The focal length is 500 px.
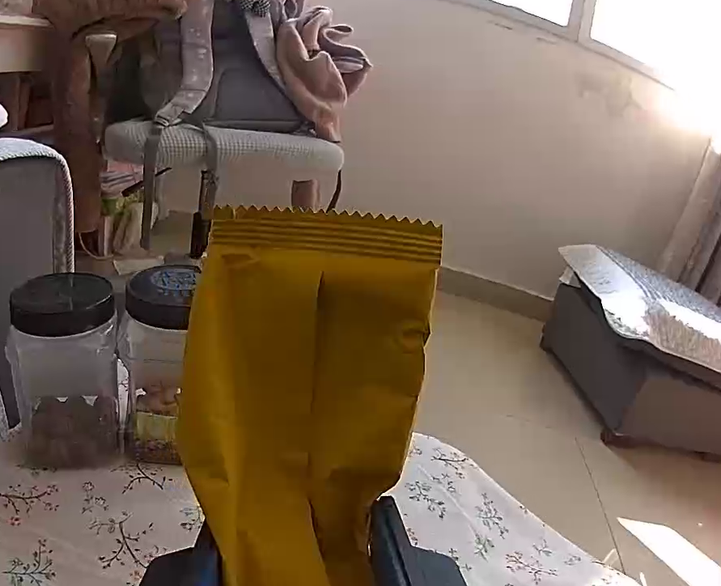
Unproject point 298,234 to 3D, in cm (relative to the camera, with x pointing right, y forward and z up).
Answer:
(-1.4, 11.4, 1.4)

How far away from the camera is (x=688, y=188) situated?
5.304 feet

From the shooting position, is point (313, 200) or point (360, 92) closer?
point (313, 200)

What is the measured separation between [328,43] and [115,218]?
0.914 metres

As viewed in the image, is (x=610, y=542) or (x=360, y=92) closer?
(x=610, y=542)

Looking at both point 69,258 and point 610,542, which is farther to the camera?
point 610,542

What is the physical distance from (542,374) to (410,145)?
0.877 m

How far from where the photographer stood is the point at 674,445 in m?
1.120

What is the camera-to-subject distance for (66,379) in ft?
1.140

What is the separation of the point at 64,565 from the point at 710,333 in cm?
132.0

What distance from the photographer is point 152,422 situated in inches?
15.72

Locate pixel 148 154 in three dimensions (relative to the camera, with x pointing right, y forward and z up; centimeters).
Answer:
(-34.9, 77.8, 25.0)

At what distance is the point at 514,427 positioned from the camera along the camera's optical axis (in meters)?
1.089

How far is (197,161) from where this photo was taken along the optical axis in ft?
2.709

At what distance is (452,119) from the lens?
5.411 ft

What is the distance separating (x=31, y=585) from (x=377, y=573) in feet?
1.053

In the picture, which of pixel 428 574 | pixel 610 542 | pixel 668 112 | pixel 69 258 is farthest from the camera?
pixel 668 112

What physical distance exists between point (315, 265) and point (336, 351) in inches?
0.77

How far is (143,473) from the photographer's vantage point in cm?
38.4

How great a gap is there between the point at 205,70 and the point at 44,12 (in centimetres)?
38.3

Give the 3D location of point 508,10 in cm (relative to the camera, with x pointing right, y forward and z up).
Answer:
(52.9, 148.8, 100.4)

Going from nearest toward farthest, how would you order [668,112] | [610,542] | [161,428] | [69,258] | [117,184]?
[161,428]
[69,258]
[610,542]
[117,184]
[668,112]

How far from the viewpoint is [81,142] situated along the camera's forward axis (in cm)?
89.8
